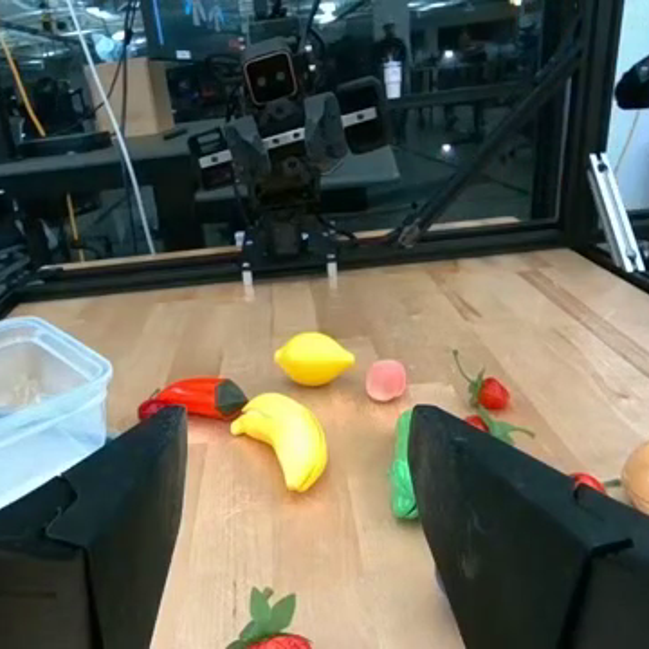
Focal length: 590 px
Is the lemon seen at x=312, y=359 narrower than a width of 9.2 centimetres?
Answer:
Yes
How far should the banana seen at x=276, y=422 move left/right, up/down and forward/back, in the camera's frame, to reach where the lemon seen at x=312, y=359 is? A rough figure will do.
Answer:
3 centimetres to the right, 4 centimetres up and 8 centimetres forward
